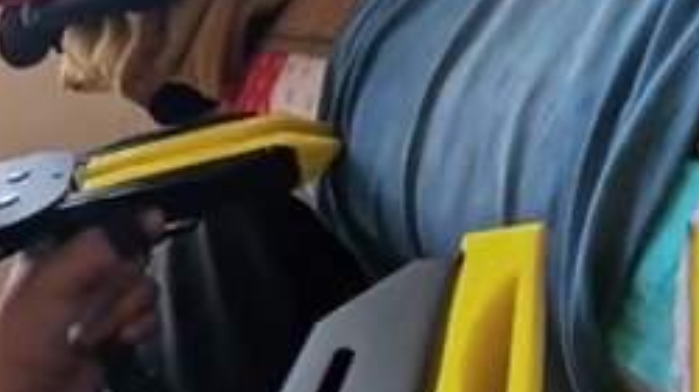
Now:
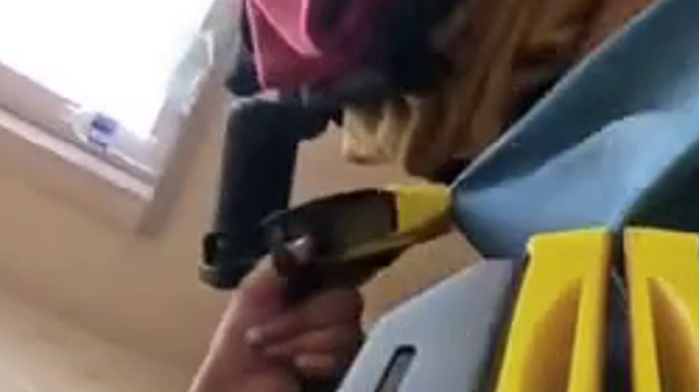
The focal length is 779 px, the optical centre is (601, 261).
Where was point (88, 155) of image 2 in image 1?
out of view
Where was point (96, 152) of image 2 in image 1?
out of view
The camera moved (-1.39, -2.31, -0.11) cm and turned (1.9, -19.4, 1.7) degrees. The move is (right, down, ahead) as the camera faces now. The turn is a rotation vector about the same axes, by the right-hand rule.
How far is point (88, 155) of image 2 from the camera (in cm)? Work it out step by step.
Same point in image 1: out of view, so can't triangulate
Depth by eye ≈ 143.1 cm
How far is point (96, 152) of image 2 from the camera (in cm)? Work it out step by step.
Same point in image 1: out of view, so can't triangulate
Depth by eye ≈ 144.1 cm
